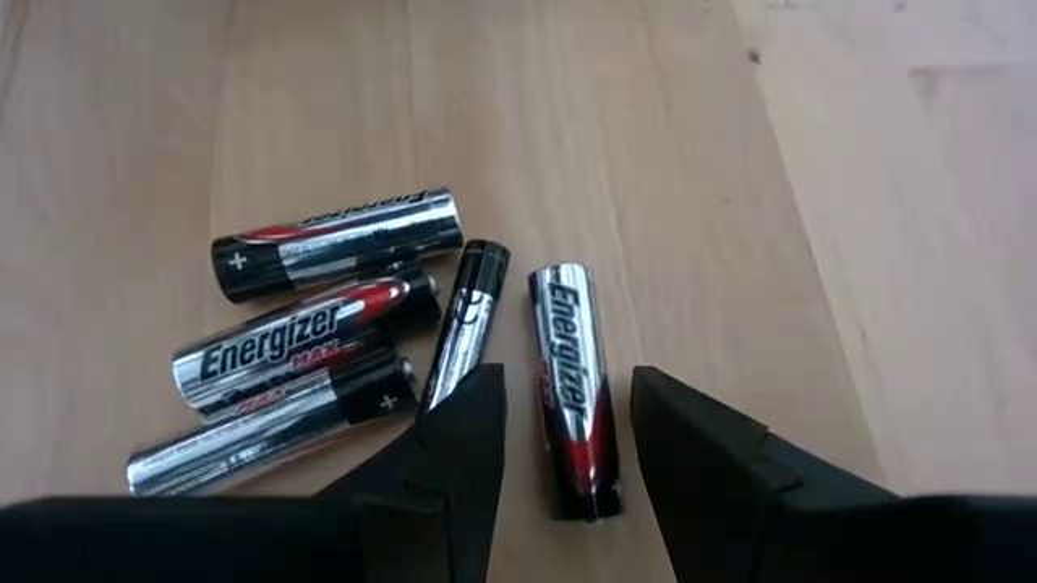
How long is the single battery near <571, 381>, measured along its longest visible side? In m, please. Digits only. 0.05
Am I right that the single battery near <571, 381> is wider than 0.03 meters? no
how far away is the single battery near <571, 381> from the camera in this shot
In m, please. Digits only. 0.10
